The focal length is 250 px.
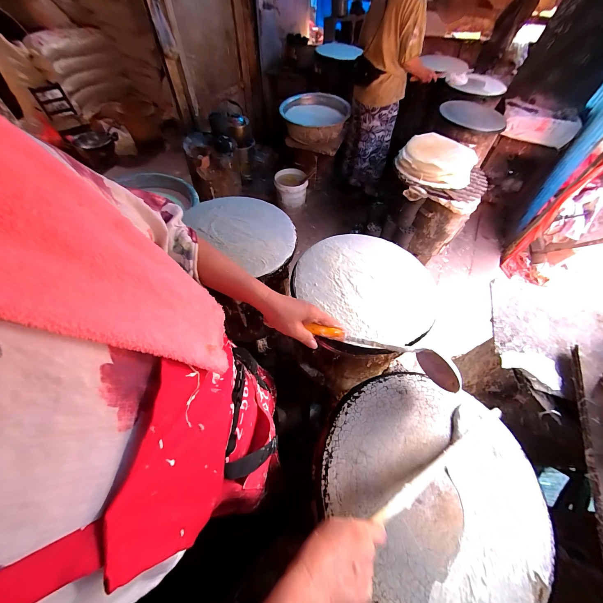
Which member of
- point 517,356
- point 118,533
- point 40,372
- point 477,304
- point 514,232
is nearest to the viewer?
point 40,372

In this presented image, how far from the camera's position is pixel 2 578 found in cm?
12.2

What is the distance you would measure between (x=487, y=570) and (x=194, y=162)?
2347 mm

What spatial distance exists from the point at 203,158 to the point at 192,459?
2143mm

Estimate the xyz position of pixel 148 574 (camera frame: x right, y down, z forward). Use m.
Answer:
(-0.163, 0.291, 0.271)

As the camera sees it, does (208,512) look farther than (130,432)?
Yes

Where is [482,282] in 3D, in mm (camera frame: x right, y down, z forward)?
(1391, -144, 1954)

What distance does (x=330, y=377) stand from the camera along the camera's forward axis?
0.815 m

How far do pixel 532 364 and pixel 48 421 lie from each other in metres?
0.794

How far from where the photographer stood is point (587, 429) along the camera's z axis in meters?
0.494

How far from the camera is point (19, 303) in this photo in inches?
5.28

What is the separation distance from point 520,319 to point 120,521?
0.832 metres

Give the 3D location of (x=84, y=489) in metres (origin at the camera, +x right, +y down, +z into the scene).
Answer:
(-0.131, 0.113, 0.153)

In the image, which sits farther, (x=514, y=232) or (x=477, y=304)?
(x=514, y=232)

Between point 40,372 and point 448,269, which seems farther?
point 448,269

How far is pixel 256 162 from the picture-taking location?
2.358 metres

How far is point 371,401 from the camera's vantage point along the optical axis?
505 mm

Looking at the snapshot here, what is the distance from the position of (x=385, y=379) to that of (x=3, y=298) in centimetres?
54.6

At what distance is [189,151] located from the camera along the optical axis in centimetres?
195.0

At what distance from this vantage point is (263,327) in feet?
3.024

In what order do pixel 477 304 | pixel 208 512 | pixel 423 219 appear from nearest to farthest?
pixel 208 512 → pixel 423 219 → pixel 477 304

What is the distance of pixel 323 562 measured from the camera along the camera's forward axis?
30.0cm

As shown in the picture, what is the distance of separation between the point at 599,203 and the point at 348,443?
8.836ft
